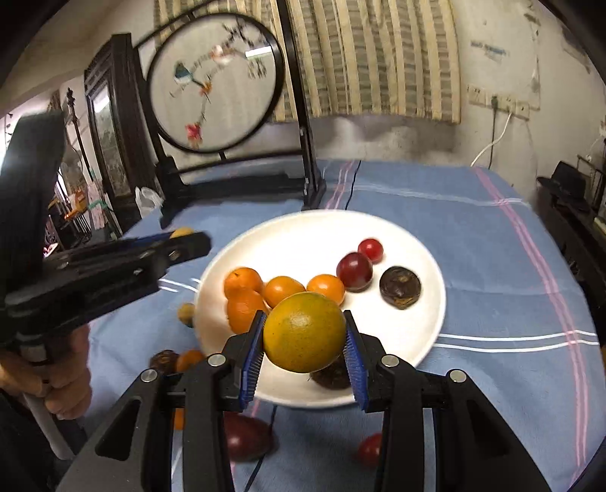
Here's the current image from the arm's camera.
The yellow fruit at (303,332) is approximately 36 millimetres in width.
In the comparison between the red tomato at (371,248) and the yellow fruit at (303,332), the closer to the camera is the yellow fruit.
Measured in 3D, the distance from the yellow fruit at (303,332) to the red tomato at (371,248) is 187 millimetres.
